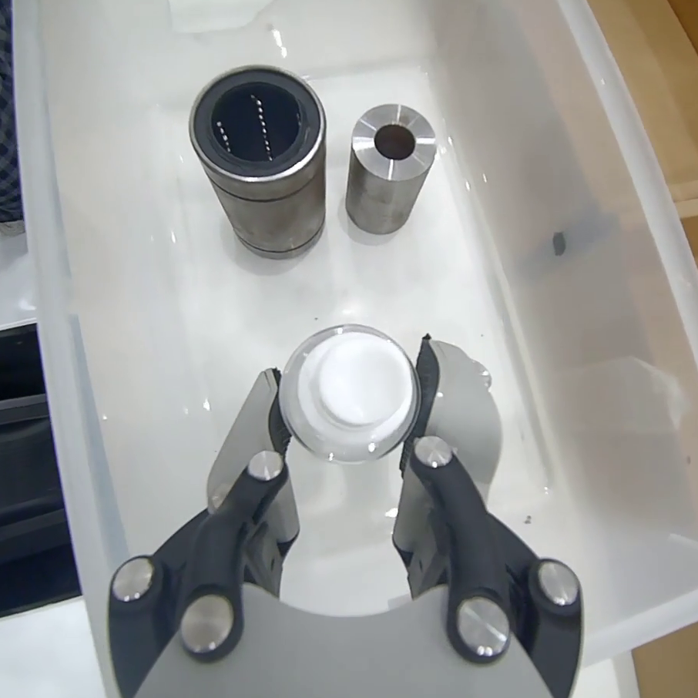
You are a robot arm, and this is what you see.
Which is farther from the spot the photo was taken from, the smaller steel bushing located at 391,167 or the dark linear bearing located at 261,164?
the smaller steel bushing
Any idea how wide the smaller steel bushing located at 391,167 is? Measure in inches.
1.4in
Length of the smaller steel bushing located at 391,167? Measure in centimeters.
6.0cm
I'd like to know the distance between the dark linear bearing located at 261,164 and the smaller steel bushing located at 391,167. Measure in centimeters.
5.7cm
